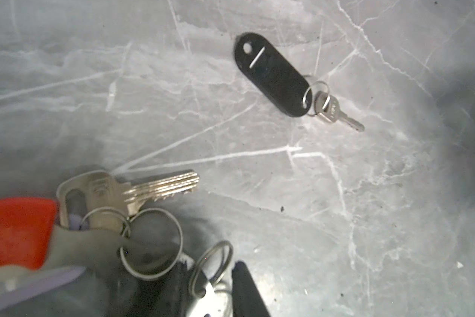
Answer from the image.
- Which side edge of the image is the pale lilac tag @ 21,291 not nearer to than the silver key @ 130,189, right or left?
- Right.
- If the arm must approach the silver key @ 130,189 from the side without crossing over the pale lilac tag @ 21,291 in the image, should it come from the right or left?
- Right.
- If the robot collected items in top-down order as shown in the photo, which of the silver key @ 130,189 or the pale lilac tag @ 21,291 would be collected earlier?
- The silver key.
